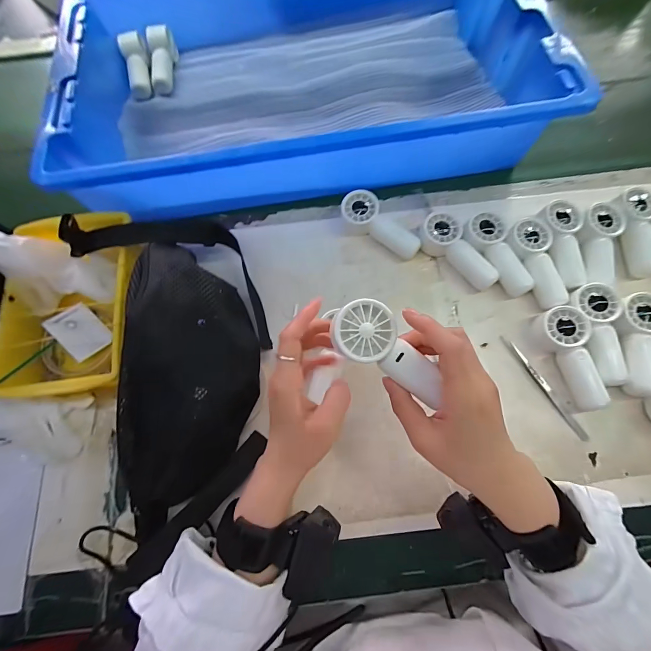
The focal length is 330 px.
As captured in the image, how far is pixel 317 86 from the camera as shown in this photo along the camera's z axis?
0.539 meters

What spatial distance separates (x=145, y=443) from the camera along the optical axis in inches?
11.14

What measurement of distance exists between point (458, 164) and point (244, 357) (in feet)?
1.346

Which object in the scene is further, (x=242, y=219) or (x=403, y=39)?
(x=403, y=39)

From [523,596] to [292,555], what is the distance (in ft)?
0.595

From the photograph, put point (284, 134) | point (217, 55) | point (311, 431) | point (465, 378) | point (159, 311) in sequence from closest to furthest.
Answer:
1. point (465, 378)
2. point (311, 431)
3. point (159, 311)
4. point (284, 134)
5. point (217, 55)

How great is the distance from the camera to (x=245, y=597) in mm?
245

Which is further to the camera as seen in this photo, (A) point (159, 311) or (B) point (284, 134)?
(B) point (284, 134)

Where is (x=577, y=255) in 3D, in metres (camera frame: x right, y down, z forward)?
(0.300, -0.083, 0.392)

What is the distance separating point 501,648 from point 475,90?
2.141 feet

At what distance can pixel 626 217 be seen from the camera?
1.304 ft

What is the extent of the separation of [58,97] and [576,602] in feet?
2.300

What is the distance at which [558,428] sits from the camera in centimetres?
35.3

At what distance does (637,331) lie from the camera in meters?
0.354

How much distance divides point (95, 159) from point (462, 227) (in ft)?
1.548

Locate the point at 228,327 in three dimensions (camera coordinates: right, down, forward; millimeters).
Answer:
(-102, 2, 349)

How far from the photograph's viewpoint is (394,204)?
1.481 ft

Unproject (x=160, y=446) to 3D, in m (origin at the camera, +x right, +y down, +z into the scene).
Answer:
(-0.145, 0.106, 0.289)

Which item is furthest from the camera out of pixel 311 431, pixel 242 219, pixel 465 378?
pixel 242 219

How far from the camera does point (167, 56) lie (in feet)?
1.770

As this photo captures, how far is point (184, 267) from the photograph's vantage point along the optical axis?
325mm

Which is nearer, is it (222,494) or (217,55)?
(222,494)

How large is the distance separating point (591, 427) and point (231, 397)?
1.240ft
